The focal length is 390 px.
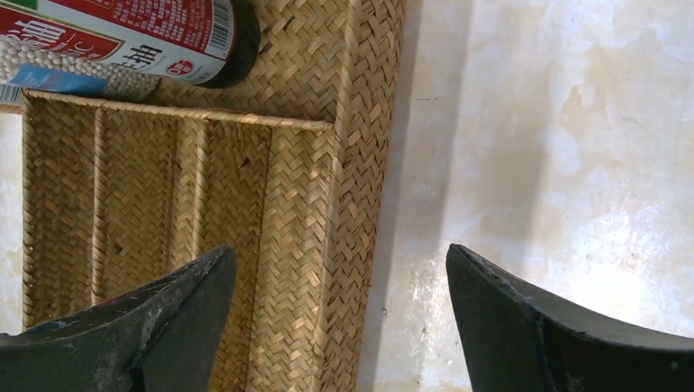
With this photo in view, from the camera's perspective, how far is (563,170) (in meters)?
0.192

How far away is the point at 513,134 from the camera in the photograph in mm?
201

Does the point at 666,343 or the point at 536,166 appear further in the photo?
the point at 536,166

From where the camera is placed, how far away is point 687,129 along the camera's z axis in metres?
0.170

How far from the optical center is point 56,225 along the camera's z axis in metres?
0.306

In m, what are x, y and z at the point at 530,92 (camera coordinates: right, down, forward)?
(0.093, -0.053, 0.196)

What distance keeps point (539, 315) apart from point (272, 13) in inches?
9.53

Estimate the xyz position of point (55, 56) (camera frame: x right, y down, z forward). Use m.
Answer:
(-0.173, -0.083, 0.230)

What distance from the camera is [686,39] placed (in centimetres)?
16.9

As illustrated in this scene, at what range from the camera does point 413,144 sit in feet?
0.731

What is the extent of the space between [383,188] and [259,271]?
0.359 feet

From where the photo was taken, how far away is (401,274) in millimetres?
231

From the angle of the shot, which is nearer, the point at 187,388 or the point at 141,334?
the point at 141,334

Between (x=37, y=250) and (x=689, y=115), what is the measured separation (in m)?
0.415

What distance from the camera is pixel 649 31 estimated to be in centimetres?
17.4

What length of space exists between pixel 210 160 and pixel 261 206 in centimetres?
5.9

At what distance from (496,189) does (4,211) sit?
1.598 feet

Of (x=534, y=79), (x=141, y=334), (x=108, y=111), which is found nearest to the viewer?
(x=141, y=334)

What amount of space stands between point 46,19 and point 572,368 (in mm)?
207

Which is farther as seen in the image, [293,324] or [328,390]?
[293,324]

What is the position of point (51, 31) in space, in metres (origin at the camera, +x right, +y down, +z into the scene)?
(-0.121, -0.068, 0.160)

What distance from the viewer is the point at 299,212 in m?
0.256

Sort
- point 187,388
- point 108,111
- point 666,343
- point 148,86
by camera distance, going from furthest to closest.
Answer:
point 148,86, point 108,111, point 187,388, point 666,343
